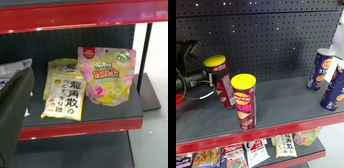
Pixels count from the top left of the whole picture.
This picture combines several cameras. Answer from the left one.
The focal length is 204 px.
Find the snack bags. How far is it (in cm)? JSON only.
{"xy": [65, 91], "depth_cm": 71.5}
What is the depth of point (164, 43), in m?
1.650
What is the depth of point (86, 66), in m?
0.616
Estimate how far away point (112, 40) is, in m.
0.796
